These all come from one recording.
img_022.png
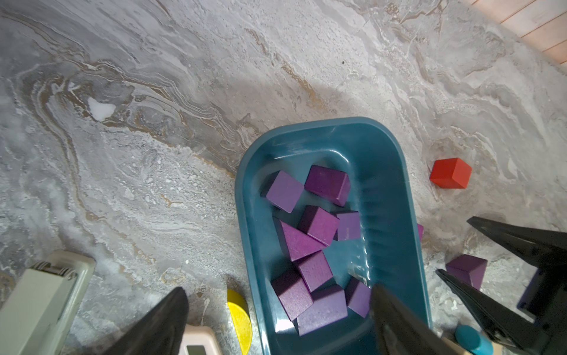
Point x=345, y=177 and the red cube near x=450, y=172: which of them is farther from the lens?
The red cube near x=450, y=172.

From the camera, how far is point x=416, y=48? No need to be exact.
11 in.

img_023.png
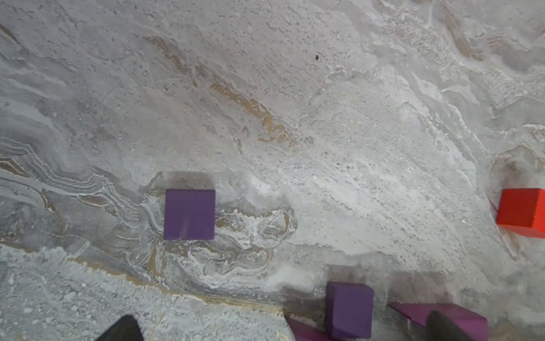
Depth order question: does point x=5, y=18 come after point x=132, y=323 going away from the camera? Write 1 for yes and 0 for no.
1

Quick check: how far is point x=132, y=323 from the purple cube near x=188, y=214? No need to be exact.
4 in.

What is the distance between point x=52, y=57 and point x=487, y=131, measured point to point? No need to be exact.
13 in.

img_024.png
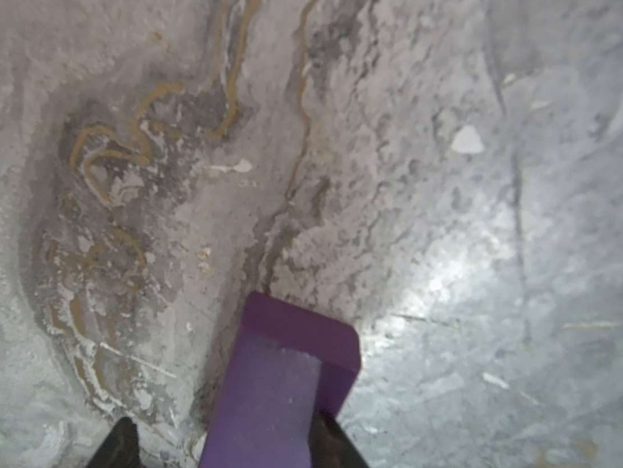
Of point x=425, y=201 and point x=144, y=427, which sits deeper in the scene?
Point x=144, y=427.

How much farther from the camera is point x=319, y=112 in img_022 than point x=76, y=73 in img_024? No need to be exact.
6 in.

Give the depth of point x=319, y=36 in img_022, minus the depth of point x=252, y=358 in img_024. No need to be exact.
6 in.

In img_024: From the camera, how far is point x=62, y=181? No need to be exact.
4 in.

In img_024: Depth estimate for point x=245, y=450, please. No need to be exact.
4 in.

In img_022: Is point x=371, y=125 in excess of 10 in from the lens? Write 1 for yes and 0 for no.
0

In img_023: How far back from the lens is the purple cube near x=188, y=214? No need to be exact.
7 in.

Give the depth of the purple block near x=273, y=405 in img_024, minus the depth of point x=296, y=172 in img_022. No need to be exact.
-5 in.

